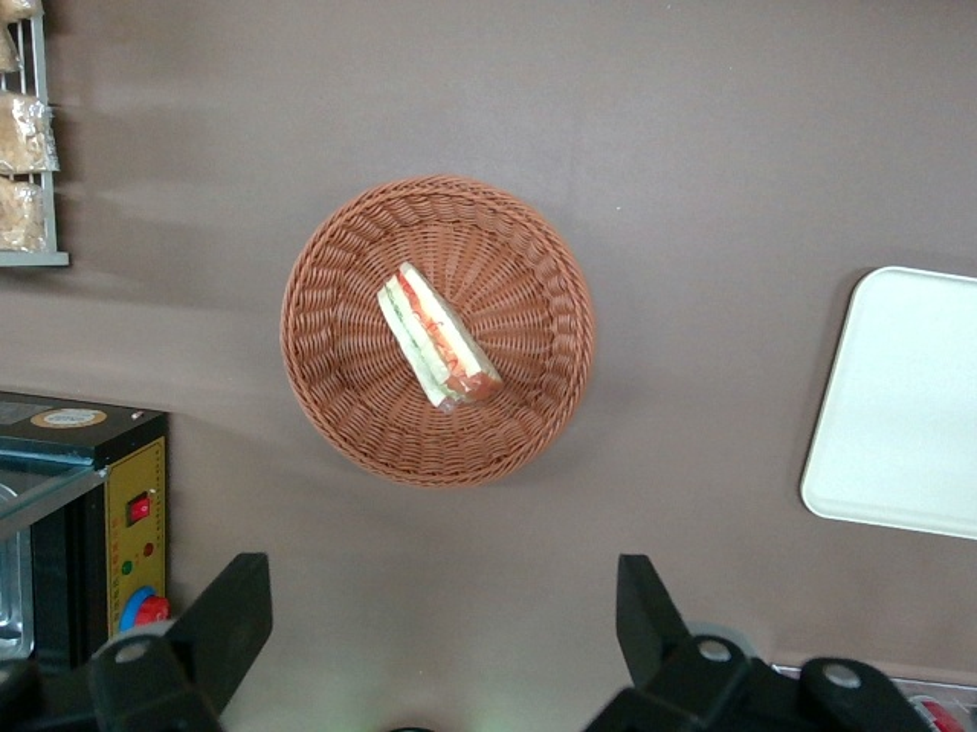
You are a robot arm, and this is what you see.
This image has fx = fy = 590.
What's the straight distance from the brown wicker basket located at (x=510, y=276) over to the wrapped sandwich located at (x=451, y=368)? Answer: 135mm.
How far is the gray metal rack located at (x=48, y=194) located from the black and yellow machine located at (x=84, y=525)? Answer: 316mm.
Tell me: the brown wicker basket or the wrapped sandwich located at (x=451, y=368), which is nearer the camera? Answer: The wrapped sandwich.
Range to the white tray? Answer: 606mm.
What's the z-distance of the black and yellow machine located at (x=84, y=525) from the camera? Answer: 521mm.
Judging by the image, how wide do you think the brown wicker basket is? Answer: 287mm.
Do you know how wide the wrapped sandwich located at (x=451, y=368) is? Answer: 55mm.
